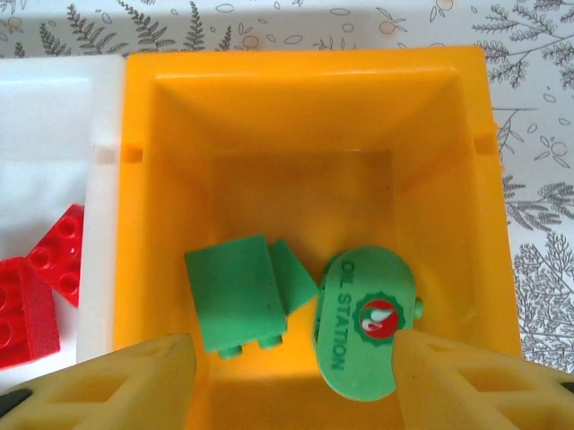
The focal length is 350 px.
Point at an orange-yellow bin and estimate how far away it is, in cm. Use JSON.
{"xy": [326, 151], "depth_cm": 18.1}
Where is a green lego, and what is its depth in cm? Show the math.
Location: (369, 300)
Edge pixels: (359, 399), (376, 246)
Apparent size = √((376 - 359)² + (399 - 246)²) = 154 px
Actual size ≈ 6.3 cm
Distance = focal length × actual size / apparent size = 350 × 6.3 / 154 = 14.3 cm
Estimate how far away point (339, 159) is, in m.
0.185
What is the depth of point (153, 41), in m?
0.202
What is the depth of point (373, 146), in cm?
17.7
